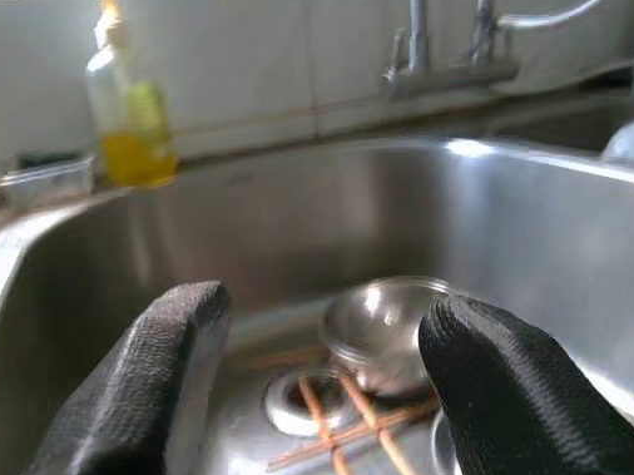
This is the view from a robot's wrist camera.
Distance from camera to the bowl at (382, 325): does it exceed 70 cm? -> No.
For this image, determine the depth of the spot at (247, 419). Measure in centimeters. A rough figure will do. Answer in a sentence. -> In this image, the depth of the spot at (247, 419) is roughly 49 cm.
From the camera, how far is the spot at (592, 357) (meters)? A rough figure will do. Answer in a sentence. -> In this image, the depth of the spot at (592, 357) is roughly 0.45 m.
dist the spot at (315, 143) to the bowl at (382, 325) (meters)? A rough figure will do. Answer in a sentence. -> The distance of the spot at (315, 143) from the bowl at (382, 325) is about 0.23 m.
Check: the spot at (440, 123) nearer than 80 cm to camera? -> Yes.
